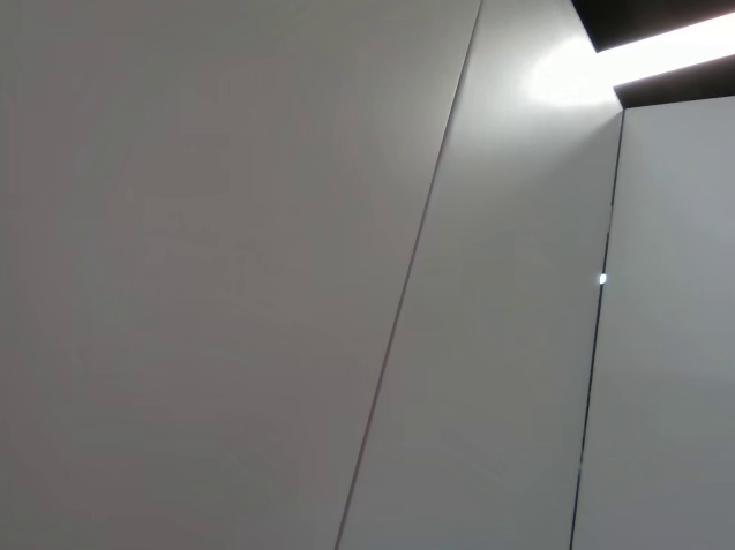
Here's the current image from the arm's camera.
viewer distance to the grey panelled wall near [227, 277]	40.8 cm
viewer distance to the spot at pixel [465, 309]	62.3 cm
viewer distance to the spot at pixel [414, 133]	57.7 cm
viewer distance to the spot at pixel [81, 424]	33.4 cm
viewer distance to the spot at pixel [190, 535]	37.6 cm
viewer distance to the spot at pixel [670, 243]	87.9 cm
